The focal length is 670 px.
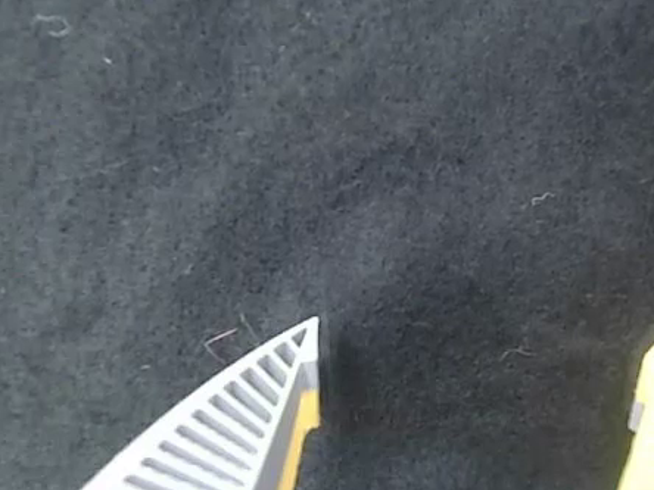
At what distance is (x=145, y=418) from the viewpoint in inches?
5.13

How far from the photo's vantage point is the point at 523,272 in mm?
124

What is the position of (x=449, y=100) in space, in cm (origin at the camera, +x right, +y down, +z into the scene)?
(2.2, -2.6, 12.1)

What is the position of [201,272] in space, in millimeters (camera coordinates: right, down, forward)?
(-23, 5, 126)

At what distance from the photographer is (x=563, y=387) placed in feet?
0.41

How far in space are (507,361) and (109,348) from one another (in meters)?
0.07

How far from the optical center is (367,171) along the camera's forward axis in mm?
123

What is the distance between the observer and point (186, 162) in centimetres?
12.4

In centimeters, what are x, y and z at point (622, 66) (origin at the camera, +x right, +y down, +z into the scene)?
(5.3, -3.2, 11.9)

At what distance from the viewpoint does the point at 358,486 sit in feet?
0.43

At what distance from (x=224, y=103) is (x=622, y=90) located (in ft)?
0.24

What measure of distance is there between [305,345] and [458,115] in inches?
1.96

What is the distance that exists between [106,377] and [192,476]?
0.05m

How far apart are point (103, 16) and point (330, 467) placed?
9.3cm

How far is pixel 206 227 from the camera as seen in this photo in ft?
0.41

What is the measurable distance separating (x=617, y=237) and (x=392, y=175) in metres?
0.04

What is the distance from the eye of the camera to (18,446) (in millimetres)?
133

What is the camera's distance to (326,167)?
12.3cm
